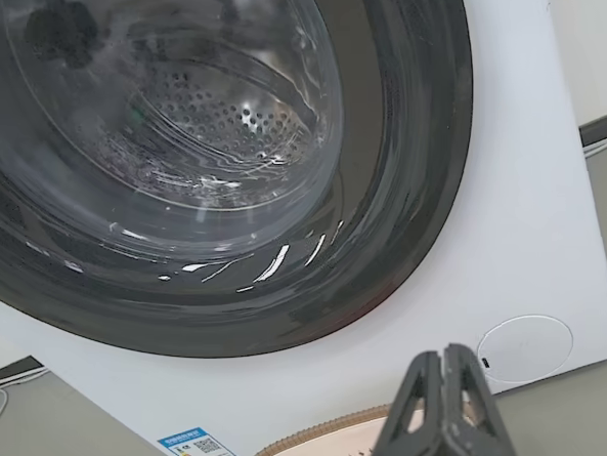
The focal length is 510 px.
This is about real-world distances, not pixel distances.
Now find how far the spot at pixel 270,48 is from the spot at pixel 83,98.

179 millimeters.

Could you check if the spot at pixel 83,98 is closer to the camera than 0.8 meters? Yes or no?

Yes.

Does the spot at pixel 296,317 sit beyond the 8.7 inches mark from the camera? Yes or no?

Yes.

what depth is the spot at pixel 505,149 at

433 millimeters.

